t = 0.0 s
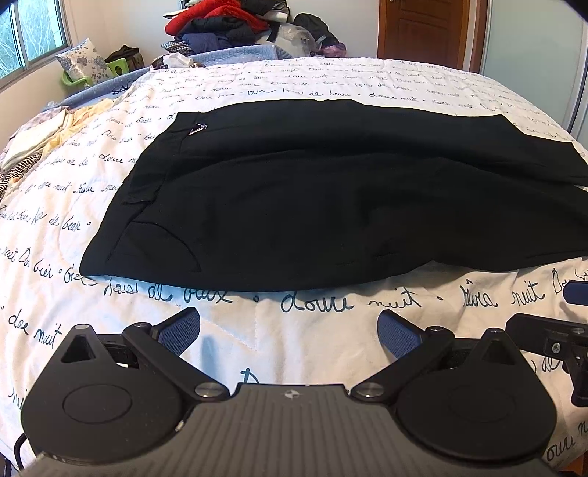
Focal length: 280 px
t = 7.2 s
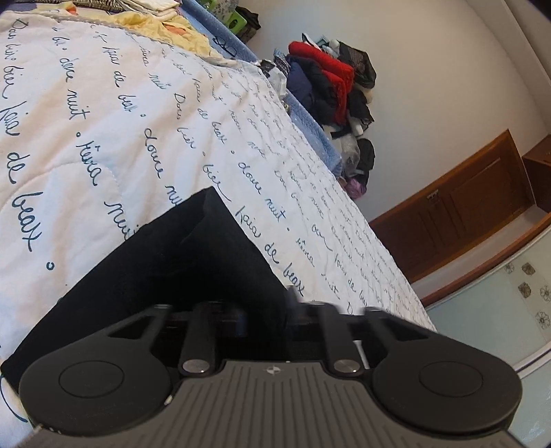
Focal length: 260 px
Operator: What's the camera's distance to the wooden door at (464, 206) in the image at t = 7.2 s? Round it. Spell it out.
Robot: Two hundred four centimetres
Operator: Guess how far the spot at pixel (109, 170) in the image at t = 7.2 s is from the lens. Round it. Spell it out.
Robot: Sixteen centimetres
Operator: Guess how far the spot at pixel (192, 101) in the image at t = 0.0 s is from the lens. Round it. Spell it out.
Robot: Forty-four centimetres
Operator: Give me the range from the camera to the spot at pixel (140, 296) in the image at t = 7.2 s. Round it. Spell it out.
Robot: Thirteen centimetres
